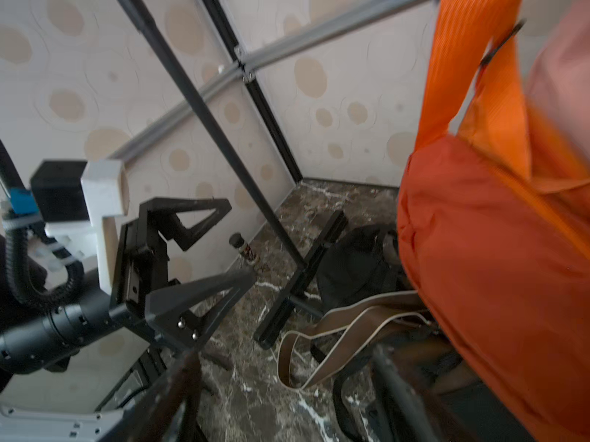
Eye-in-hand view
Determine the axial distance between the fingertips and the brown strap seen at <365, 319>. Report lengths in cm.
About 24.1 cm, forward only.
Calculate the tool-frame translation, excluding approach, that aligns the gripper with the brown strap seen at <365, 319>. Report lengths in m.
Shift 0.131 m right and 0.239 m down.
